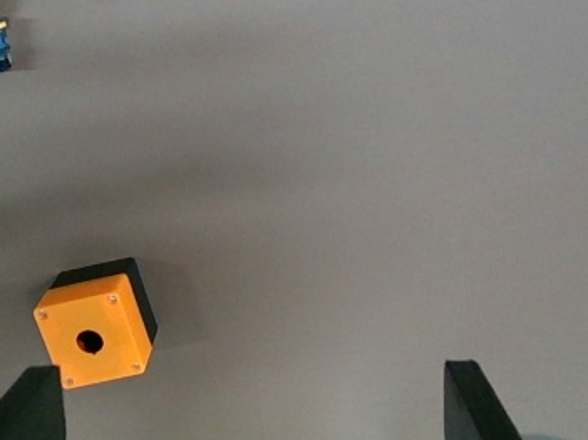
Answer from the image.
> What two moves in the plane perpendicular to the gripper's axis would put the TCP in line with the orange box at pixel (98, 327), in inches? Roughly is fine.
Left: 6in and down: 5in
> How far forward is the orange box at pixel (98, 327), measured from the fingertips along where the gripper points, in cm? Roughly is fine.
34cm
